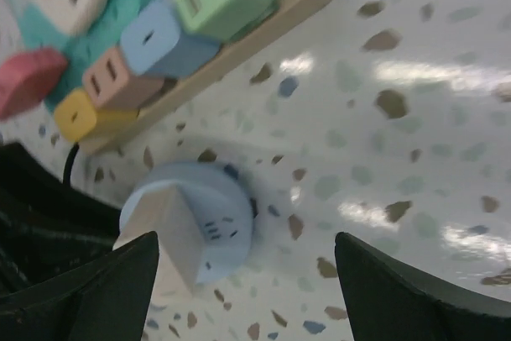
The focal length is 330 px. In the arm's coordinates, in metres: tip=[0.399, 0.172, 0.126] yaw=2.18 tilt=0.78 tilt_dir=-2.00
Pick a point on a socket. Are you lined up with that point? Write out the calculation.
Socket: at (259, 40)
Where the gripper would land if lowered vertically: (314, 194)
Error right in the picture ≈ -0.037 m
Error up in the picture ≈ 0.105 m
Picture right, in the arm's axes = (cos(yaw), sin(yaw)) = (cos(2.18), sin(2.18)) = (-0.572, 0.820)
Picture up, in the arm's axes = (-sin(yaw), cos(yaw)) = (-0.820, -0.572)
Move = error right · picture right + error up · picture up = -0.037 · (-0.572, 0.820) + 0.105 · (-0.820, -0.572) = (-0.065, -0.090) m
New position = tip + move = (0.399, 0.172) + (-0.065, -0.090) = (0.334, 0.082) m
Length of the move = √((-0.065)² + (-0.090)²) = 0.111 m
Lined up (within 0.02 m)? 0.111 ≥ 0.02, so no
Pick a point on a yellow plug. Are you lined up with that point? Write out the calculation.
Yellow plug: at (80, 118)
Where the gripper would land if lowered vertically: (314, 194)
Error right in the picture ≈ -0.149 m
Error up in the picture ≈ 0.055 m
Picture right, in the arm's axes = (cos(yaw), sin(yaw)) = (cos(2.18), sin(2.18)) = (-0.572, 0.820)
Picture up, in the arm's axes = (-sin(yaw), cos(yaw)) = (-0.820, -0.572)
Move = error right · picture right + error up · picture up = -0.149 · (-0.572, 0.820) + 0.055 · (-0.820, -0.572) = (0.040, -0.154) m
New position = tip + move = (0.399, 0.172) + (0.040, -0.154) = (0.439, 0.018) m
Length of the move = √(0.040² + (-0.154)²) = 0.159 m
Lined up (within 0.02 m)? 0.159 ≥ 0.02, so no
